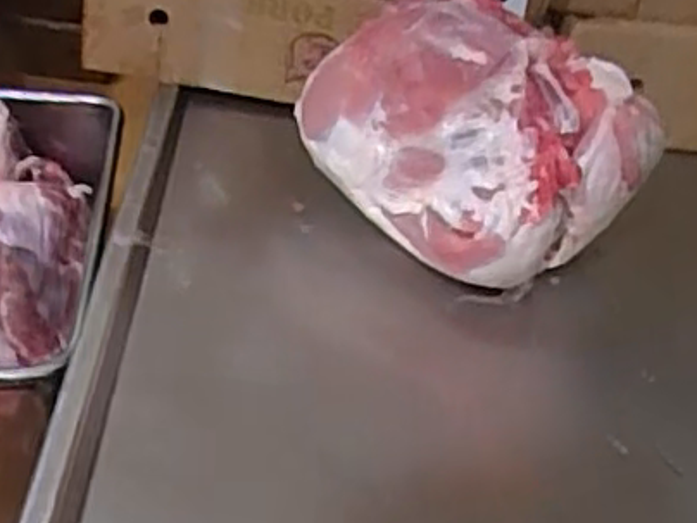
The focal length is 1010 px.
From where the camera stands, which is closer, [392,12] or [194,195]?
[392,12]

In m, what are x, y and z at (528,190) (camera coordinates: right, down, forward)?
(0.168, -0.067, 0.952)

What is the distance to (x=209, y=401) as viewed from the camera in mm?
1347

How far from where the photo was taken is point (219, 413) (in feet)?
4.42

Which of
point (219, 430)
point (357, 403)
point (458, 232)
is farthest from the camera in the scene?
point (219, 430)

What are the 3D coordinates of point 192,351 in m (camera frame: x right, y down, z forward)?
(-0.208, 0.119, 1.339)

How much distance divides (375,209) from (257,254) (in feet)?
0.77

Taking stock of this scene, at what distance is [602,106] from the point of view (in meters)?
0.98

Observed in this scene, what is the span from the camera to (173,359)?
4.435 ft

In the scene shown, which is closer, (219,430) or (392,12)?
(392,12)

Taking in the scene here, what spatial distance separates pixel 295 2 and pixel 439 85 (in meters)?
0.29

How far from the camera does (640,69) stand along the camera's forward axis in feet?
4.30

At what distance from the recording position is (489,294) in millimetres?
1030

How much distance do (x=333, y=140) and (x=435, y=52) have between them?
0.14 metres

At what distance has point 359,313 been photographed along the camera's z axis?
3.829 feet

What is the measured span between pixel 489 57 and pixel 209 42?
1.330ft

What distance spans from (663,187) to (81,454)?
0.86 meters

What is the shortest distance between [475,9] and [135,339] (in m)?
0.63

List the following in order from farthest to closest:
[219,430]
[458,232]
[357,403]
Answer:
[219,430] → [357,403] → [458,232]

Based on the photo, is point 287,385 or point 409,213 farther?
point 287,385

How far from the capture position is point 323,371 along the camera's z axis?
1.24m

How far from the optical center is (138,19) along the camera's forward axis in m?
1.21

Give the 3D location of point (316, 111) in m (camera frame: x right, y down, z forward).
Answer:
(-0.034, -0.160, 1.064)
